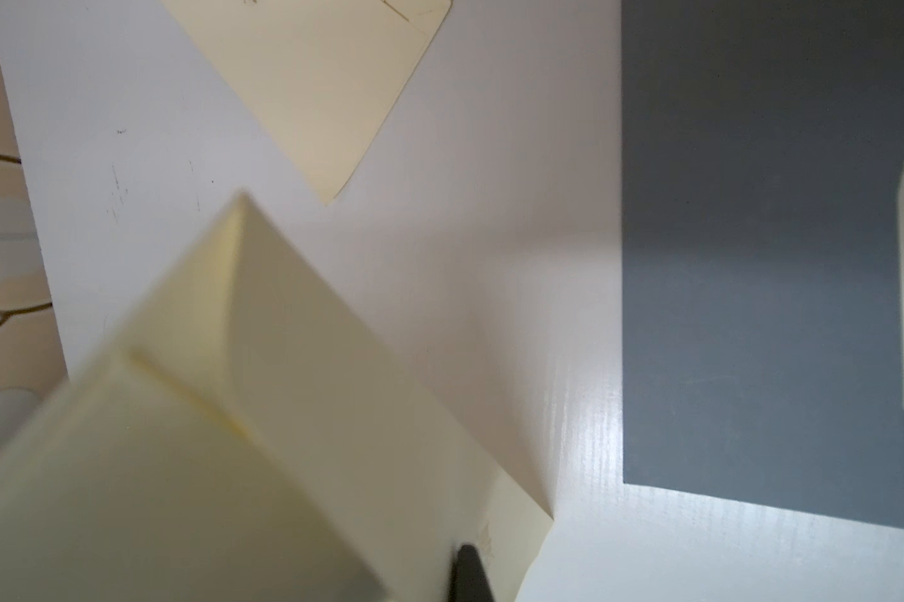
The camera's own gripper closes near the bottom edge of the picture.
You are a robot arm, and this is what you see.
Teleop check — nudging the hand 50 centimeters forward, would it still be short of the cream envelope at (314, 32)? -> No
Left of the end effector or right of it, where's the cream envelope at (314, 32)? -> Going by the photo, left.
